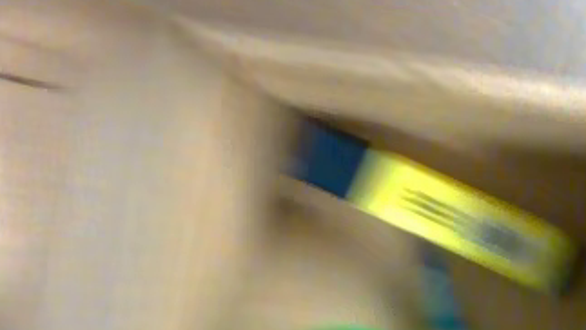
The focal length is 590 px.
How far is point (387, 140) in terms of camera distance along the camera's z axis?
0.826ft

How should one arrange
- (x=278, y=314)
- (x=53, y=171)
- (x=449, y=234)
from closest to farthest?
1. (x=449, y=234)
2. (x=278, y=314)
3. (x=53, y=171)

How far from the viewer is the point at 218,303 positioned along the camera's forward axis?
265 millimetres

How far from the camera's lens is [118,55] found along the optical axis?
0.28 m

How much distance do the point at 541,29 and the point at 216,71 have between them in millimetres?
141

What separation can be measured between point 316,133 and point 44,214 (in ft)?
0.45

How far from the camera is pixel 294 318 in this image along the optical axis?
0.26m

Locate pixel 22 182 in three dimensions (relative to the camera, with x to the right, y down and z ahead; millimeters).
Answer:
(-128, 9, 292)

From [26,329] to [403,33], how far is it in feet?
0.73

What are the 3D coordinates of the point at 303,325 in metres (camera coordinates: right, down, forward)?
(0.005, 0.071, 0.256)

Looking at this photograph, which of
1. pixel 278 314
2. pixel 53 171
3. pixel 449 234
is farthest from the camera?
pixel 53 171

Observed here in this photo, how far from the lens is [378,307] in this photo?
0.25 metres

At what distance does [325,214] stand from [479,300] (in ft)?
0.25

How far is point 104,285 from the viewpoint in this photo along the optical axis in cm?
27.9

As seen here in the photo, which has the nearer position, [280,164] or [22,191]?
[280,164]

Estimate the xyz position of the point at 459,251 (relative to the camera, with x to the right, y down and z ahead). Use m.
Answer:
(0.069, 0.035, 0.235)

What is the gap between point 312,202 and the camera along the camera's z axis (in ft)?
0.85

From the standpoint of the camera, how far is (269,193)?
0.864 ft

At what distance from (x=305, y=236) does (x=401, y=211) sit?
0.04 meters

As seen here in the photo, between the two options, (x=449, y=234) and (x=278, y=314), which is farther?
(x=278, y=314)

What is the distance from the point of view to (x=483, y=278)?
9.44 inches

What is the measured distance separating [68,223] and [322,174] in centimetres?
12.4

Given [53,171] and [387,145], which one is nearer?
[387,145]
